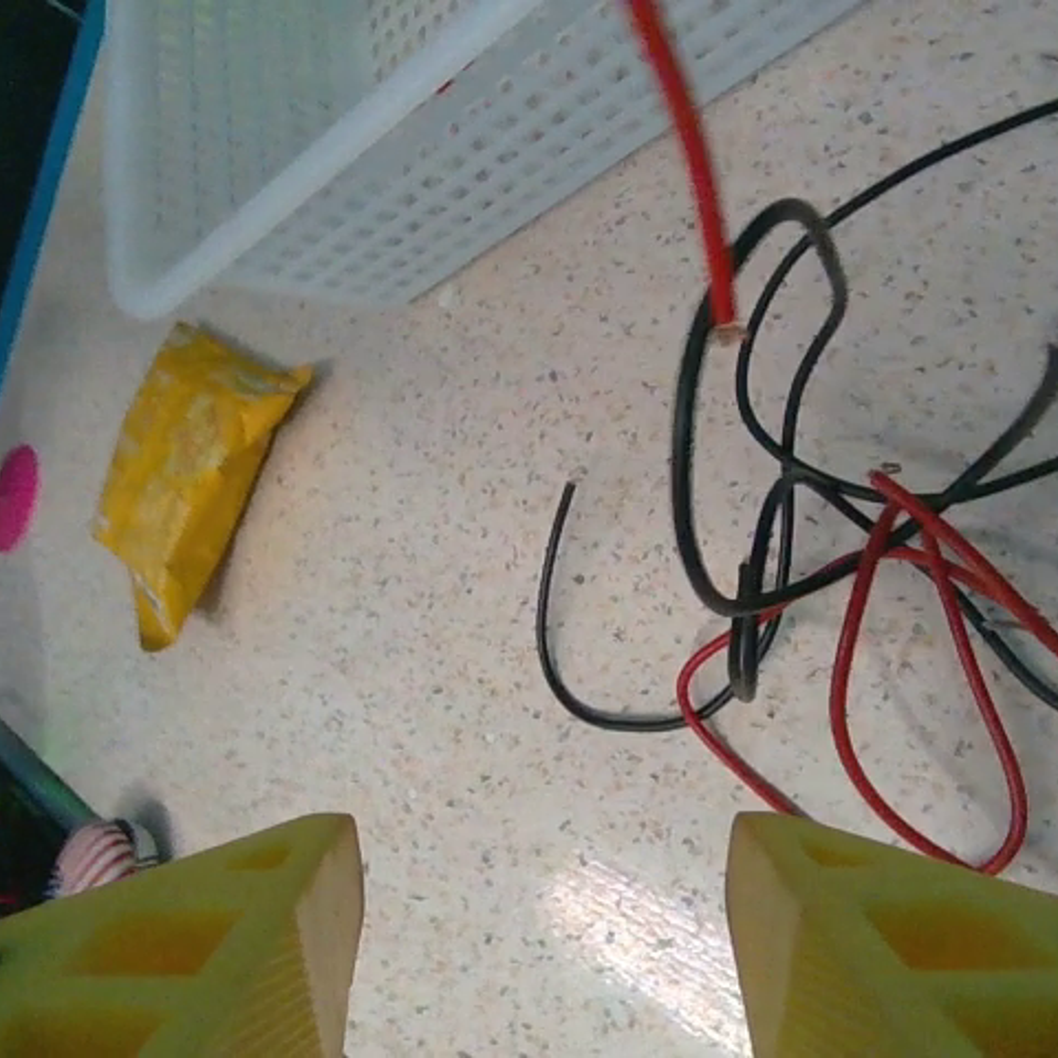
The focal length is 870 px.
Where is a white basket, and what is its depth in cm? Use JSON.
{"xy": [314, 148], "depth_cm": 23.4}
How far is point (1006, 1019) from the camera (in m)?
0.058
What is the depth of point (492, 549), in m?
0.307
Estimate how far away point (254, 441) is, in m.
0.388
